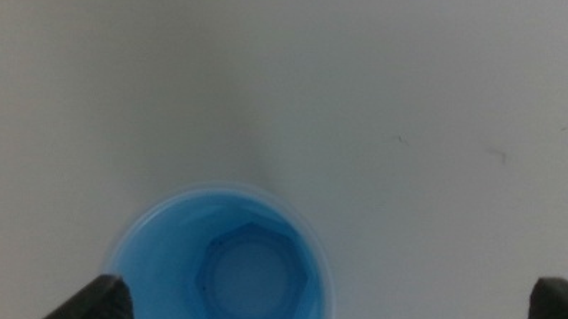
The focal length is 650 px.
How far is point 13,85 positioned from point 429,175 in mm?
188

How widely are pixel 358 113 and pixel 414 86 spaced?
27 mm

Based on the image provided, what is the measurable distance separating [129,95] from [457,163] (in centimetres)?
14.6

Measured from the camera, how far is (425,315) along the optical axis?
0.27 metres

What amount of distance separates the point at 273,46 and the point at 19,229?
0.14 metres

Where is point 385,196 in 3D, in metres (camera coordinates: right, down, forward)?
(0.043, 0.016, 0.274)

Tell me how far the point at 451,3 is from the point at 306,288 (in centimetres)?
13.7

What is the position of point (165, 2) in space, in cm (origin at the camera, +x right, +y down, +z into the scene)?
(-5.3, -7.1, 29.1)

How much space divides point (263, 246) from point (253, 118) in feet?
0.18

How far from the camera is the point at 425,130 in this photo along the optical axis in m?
0.28

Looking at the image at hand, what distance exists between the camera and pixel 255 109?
11.14 inches

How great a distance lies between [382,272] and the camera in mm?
271

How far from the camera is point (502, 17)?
10.89 inches

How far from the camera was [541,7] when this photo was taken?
0.28 m

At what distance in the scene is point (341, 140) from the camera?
27.8 cm

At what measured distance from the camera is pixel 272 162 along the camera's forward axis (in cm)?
28.0

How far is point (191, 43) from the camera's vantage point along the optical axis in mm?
288

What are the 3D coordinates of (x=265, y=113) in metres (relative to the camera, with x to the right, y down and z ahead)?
(-0.008, -0.020, 0.282)
